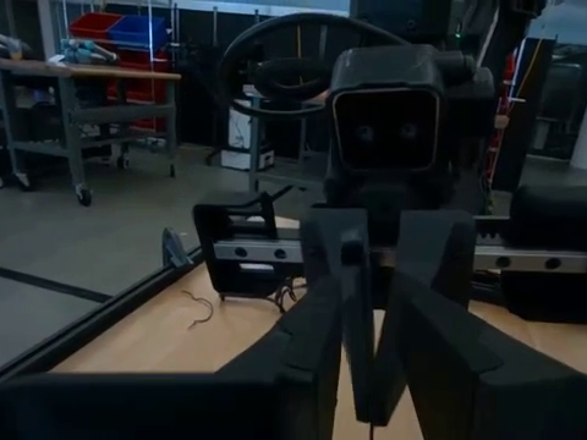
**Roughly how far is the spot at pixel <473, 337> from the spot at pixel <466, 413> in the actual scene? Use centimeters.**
About 1.3 centimeters apart.

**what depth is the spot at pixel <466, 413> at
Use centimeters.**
Roughly 5.9 centimeters from the viewpoint.

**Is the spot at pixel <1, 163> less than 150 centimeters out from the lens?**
no

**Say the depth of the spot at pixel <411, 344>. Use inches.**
Looks like 3.4 inches.

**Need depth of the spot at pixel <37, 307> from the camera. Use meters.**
1.917 meters.

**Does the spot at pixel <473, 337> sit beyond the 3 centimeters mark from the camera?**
yes

